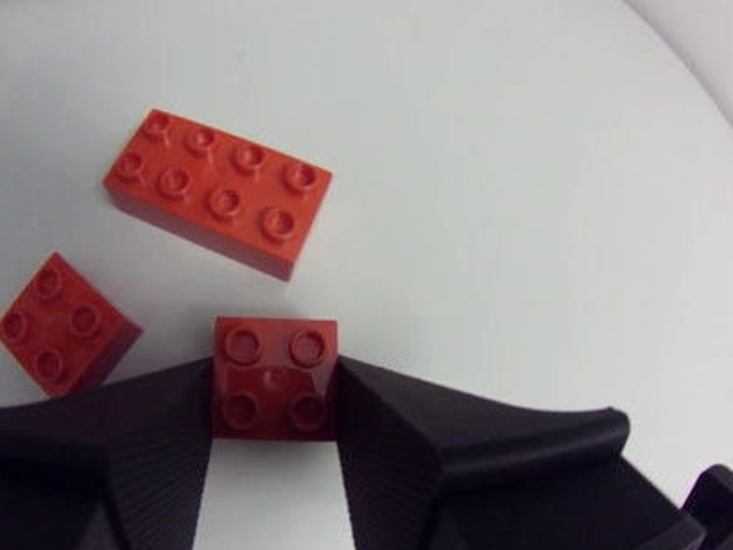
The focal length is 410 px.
- What's the depth to the surface at x=601, y=396? (Unit: mm) Leave out the unit.
= 146
- Estimate the distance from the camera to the surface at x=103, y=378. (Unit: mm) Leave out the unit.
= 99
- how far away is the surface at x=246, y=226 from the camera in this shot
(Unit: mm) Leave out the unit.
= 107
- i need the depth for the surface at x=167, y=443
(Unit: mm) Leave out the unit.
= 59
- Need depth of the surface at x=17, y=248 from the camera. (Unit: mm) Leave out the unit.
= 102
- Depth estimate for the surface at x=276, y=321, please. (Unit: mm) Leave out the unit.
= 101
- Give me the range from the camera to the surface at x=189, y=305. (Unit: mm) Leave out the unit.
= 114
